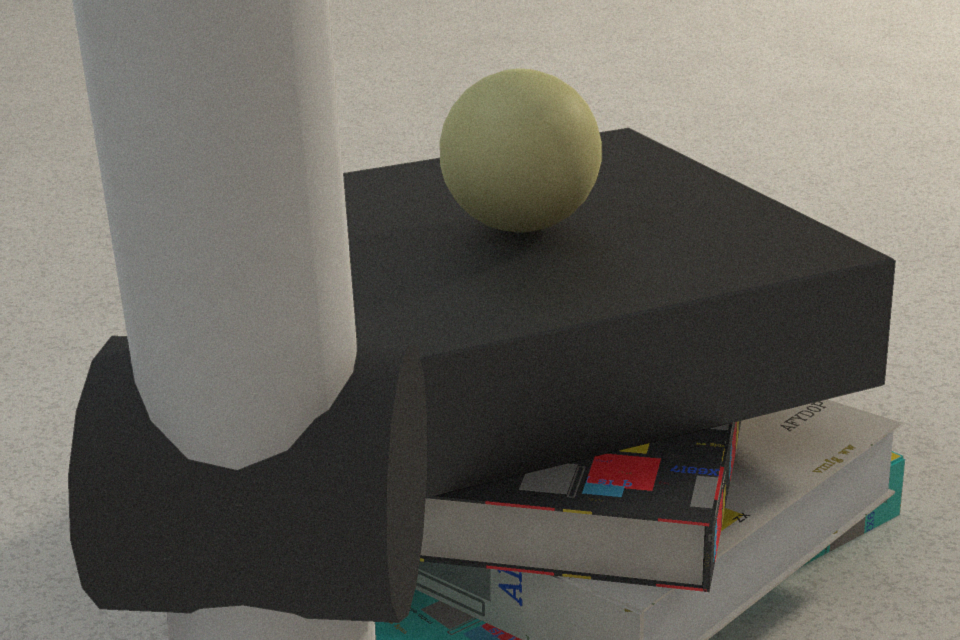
<question>Which one is closer to the lens, the spot at pixel [3, 28] or the ball located at [520, 150], in this image?</question>
<answer>The ball located at [520, 150].</answer>
<question>What's the depth to the spot at pixel [425, 16]?</question>
<answer>146.8 cm.</answer>
<question>please estimate depth for the box located at [610, 310]</question>
<answer>52.1 cm.</answer>
<question>How far is the spot at pixel [925, 197] from where the picture was taken?</question>
<answer>100.0 cm.</answer>
